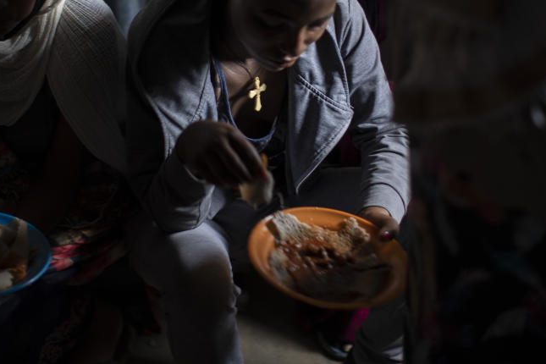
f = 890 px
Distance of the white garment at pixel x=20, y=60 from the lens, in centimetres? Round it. 156 centimetres
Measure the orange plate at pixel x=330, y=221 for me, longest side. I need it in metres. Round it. 0.25 metres
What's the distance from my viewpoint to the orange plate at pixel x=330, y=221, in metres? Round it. 1.48 metres
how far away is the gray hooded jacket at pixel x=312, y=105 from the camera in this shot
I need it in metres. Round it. 1.52 metres
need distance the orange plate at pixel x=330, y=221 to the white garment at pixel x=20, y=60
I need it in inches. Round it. 24 inches
